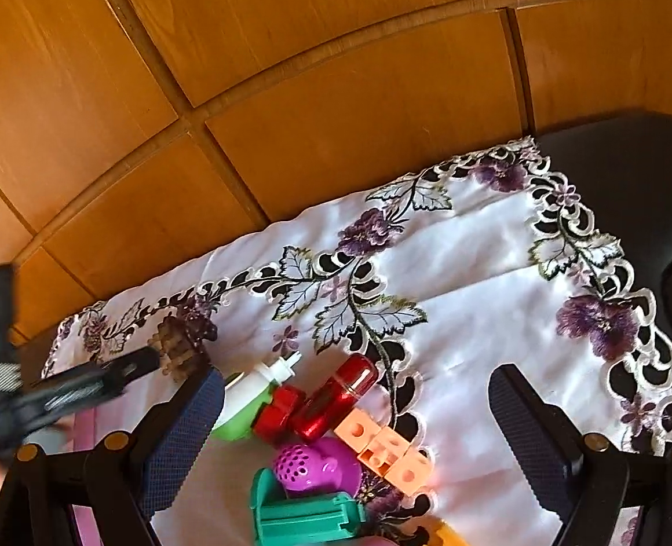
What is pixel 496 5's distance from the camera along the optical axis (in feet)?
0.936

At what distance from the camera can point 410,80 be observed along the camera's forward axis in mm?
355

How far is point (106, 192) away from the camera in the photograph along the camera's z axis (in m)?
0.422

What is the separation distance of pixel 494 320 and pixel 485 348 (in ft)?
0.076

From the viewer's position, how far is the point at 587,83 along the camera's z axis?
335 millimetres

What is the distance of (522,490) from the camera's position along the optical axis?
152 mm

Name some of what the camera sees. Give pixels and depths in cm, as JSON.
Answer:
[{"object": "teal spool-shaped press", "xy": [300, 521], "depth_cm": 16.2}, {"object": "white embroidered tablecloth", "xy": [480, 278], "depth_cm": 25.9}, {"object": "red glossy cylinder", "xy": [335, 399], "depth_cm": 22.4}]

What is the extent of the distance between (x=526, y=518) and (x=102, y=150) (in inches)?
22.05

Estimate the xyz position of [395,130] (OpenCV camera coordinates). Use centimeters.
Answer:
(7.0, -17.1, 39.9)

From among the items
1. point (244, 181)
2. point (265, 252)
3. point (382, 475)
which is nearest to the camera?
point (382, 475)

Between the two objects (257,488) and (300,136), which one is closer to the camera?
(257,488)

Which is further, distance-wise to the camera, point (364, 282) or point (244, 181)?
point (244, 181)

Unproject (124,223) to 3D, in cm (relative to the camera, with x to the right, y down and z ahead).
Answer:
(-31.7, -7.1, 46.2)

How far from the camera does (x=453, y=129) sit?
39.8 cm

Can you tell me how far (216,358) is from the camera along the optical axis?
320mm

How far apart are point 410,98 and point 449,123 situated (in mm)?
59

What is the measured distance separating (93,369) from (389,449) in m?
0.181

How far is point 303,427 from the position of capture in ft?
0.715
